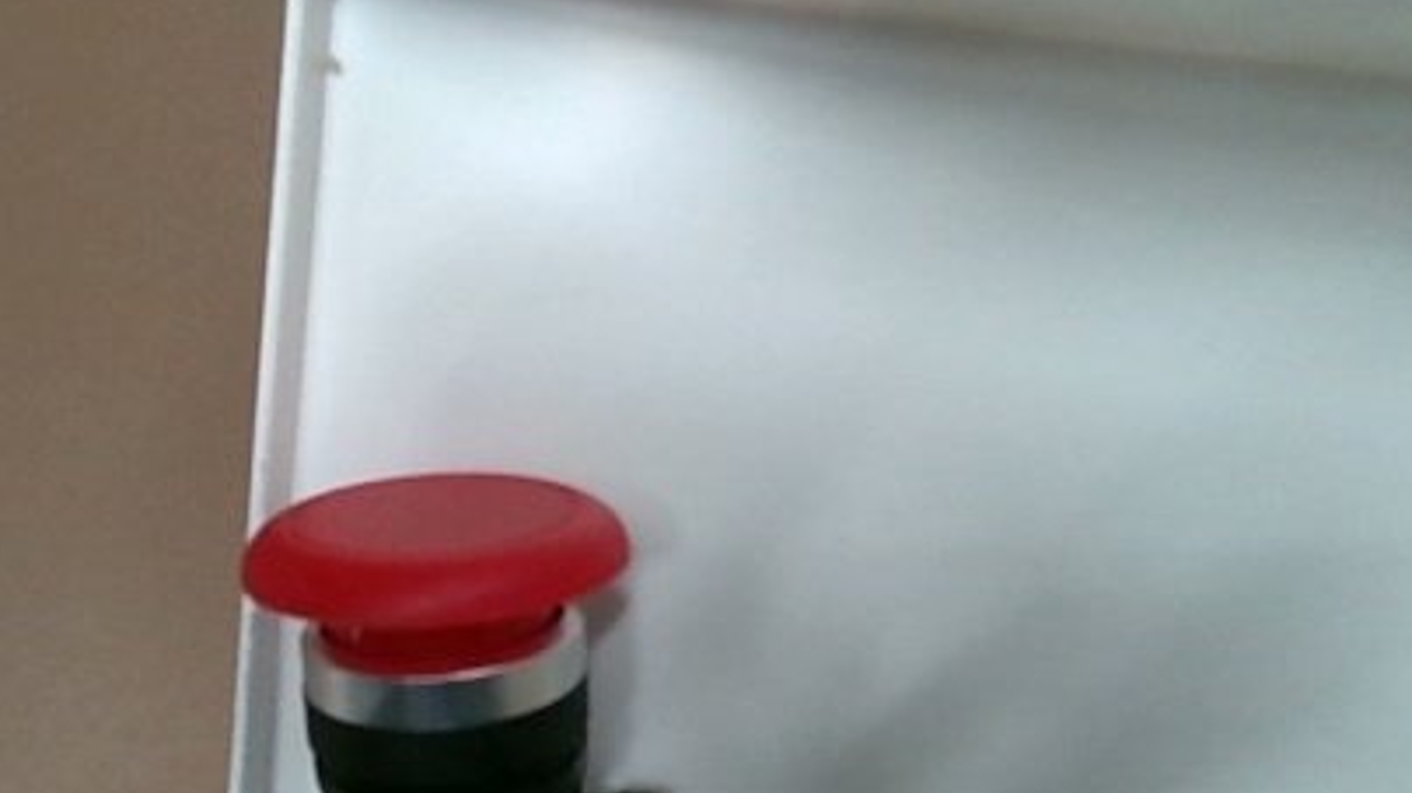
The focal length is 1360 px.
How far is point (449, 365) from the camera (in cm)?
15.6
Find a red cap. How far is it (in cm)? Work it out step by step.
Pixel: (424, 571)
Edge pixels: (247, 587), (627, 560)
Span in pixels = sqrt((627 - 247)**2 + (587 - 560)**2) = 381 px
Real span ~ 3.8 cm
Depth = focal length * real span / span in pixels = 1360 * 3.8 / 381 = 13.6 cm
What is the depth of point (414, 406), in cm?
15.7
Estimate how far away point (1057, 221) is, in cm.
14.5
